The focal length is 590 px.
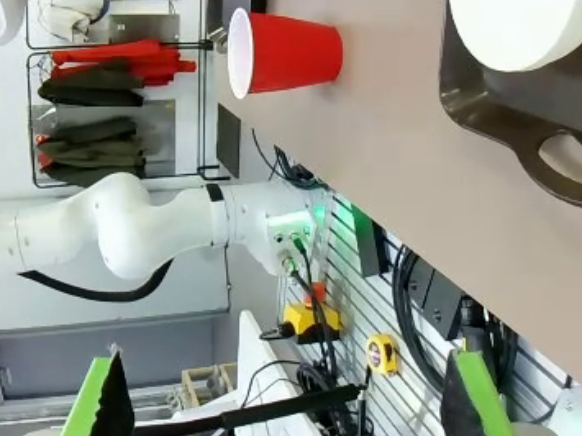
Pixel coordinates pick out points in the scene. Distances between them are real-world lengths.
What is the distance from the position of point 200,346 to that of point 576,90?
4374 millimetres

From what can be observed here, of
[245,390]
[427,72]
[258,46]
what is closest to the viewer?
[427,72]

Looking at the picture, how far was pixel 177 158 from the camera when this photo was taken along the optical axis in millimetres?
4679

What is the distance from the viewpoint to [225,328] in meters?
4.501

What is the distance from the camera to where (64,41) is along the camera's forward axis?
401.2 centimetres

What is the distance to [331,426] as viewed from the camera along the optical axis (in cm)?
103.1

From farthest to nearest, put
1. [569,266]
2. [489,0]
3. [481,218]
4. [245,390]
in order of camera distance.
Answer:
1. [245,390]
2. [481,218]
3. [569,266]
4. [489,0]

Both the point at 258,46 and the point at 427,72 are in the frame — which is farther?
the point at 258,46

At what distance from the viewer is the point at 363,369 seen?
967mm

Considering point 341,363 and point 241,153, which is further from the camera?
point 241,153

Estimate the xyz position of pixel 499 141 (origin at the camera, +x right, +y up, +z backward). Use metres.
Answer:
(0.135, 0.049, -0.367)

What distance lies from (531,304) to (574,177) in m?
0.101

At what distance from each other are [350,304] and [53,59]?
3760 millimetres

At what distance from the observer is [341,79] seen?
2.089ft

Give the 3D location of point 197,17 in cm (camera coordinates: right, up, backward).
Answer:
(-69.7, 150.7, -424.3)

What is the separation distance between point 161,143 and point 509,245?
440.5 cm

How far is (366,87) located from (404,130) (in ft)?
0.282

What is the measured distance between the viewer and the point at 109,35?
4136 millimetres

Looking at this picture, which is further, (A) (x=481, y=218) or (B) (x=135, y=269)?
(B) (x=135, y=269)

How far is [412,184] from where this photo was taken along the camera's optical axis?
0.518 m

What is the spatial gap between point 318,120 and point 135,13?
152.39 inches

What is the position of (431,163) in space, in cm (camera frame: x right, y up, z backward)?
(11.8, 4.6, -48.7)

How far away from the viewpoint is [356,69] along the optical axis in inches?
23.70
